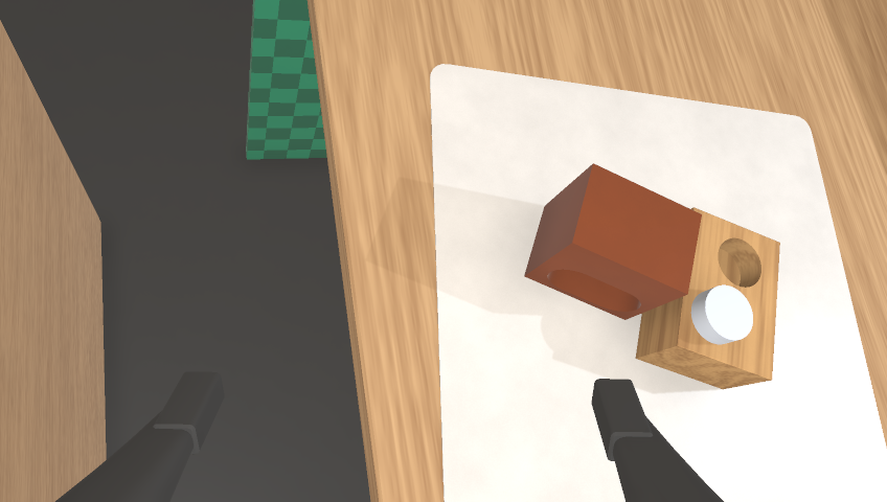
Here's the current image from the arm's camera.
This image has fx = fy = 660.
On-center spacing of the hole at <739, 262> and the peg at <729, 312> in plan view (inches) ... 1.9
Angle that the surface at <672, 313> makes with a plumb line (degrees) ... 0
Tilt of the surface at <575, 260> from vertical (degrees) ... 0
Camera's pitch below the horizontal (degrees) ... 65
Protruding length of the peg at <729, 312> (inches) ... 0.6
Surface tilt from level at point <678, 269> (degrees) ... 0
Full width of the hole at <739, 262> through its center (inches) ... 1.4
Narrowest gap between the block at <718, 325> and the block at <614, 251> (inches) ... 0.3
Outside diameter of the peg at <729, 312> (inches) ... 1.4
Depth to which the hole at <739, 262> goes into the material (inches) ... 0.8
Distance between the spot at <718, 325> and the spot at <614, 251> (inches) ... 3.4
